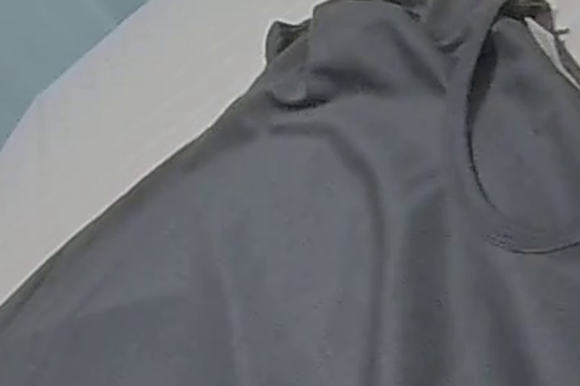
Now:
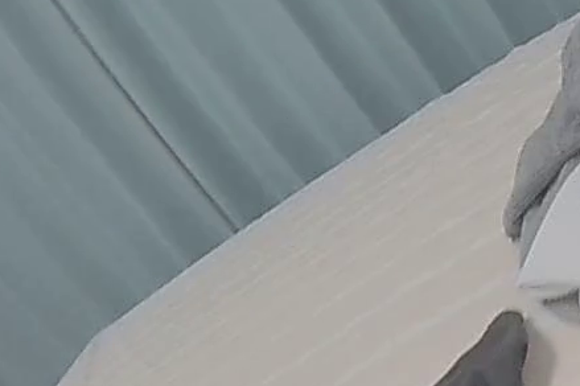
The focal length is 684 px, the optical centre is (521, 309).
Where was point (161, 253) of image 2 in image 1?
[93, 19]
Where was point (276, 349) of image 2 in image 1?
[215, 34]
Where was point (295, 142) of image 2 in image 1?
out of view
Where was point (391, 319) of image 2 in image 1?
out of view
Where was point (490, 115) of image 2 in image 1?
out of view
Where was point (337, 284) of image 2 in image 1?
out of view
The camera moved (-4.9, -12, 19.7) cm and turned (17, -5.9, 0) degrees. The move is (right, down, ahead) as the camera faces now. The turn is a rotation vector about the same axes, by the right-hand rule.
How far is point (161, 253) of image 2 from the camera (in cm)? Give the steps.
Same point in image 1: (93, 19)
Lens distortion: too large to triangulate
Estimated depth ≈ 158.3 cm
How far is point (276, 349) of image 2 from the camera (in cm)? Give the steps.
Same point in image 1: (215, 34)
Lens distortion: too large to triangulate
Estimated depth ≈ 58.1 cm
